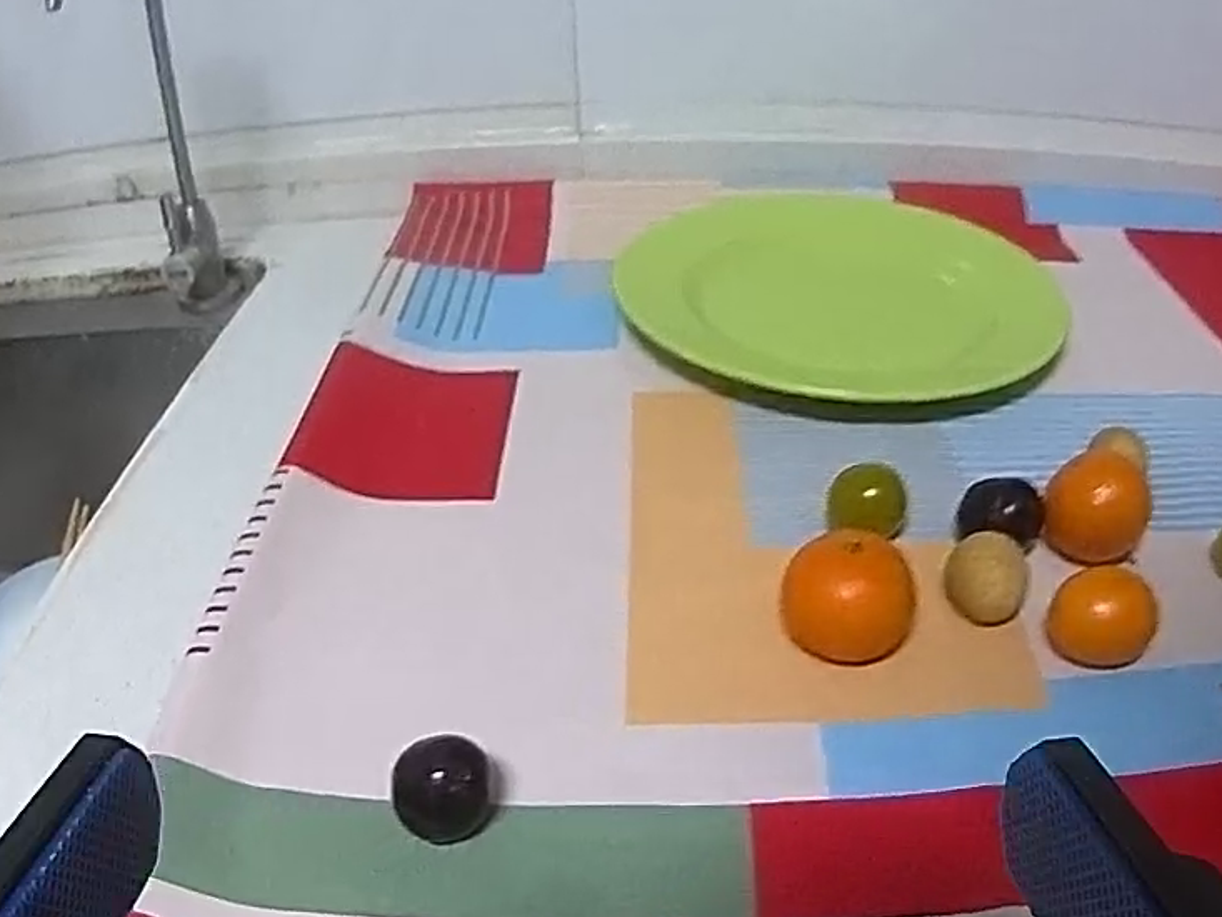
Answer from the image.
Prompt: What does the orange fruit located at 846,597 measure across?
Response: ~4.0 cm

Prompt: Which object has the greater depth, the dark fruit located at 439,784 or the orange fruit located at 846,597?
Response: the orange fruit

Prompt: Roughly how far is the dark fruit located at 439,784 from the orange fruit located at 846,597 in the actual scene?
Response: ~12.5 cm

